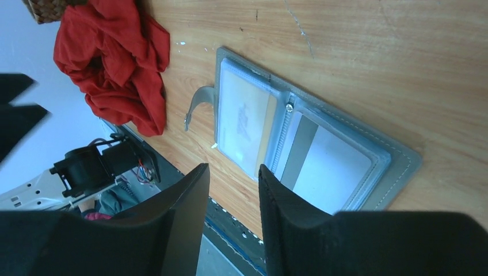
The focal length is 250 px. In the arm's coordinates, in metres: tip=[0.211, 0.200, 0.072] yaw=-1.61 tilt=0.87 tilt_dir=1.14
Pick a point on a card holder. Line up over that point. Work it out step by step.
Card holder: pixel (336, 161)
Where the gripper would land: (282, 139)
Offset right in the picture ≈ 0.042 m
Offset up in the picture ≈ 0.006 m (measured in the arm's xy plane; from this camera angle, the point appears below the landing spot)
Picture right, in the arm's axes = (cos(yaw), sin(yaw)) = (cos(-1.61), sin(-1.61)) = (-0.039, -0.999)
Picture up, in the arm's axes = (-sin(yaw), cos(yaw)) = (0.999, -0.039)
Move = offset right × picture right + offset up × picture up = 0.042 × (-0.039, -0.999) + 0.006 × (0.999, -0.039) = (0.004, -0.042) m
Goal = tip + move = (0.211, 0.200) + (0.004, -0.042) = (0.215, 0.158) m
Distance to move = √(0.004² + (-0.042)²) = 0.042 m
Lined up already (within 0.02 m)? 0.042 ≥ 0.02, so no
